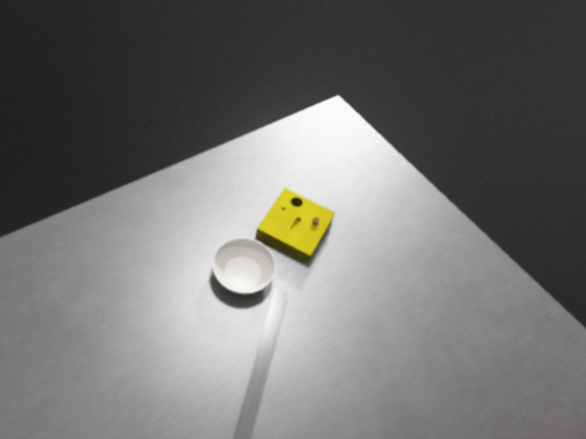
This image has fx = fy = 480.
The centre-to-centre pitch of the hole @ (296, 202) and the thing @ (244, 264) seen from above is 15.4 cm.
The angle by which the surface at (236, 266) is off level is 1 deg.
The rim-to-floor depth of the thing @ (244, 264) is 2.5 cm.
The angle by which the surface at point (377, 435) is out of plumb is 90 deg.
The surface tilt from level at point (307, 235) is 0 deg.
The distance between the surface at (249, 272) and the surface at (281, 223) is 9.6 cm.
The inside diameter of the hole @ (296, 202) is 2.1 cm.
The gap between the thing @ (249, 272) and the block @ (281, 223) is 2.4 cm.
